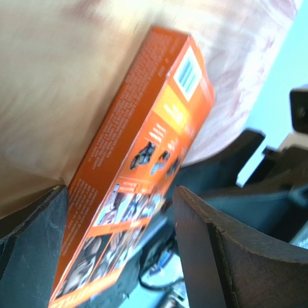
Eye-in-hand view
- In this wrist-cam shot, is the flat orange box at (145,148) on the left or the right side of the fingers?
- right
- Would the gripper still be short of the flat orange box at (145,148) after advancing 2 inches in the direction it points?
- no
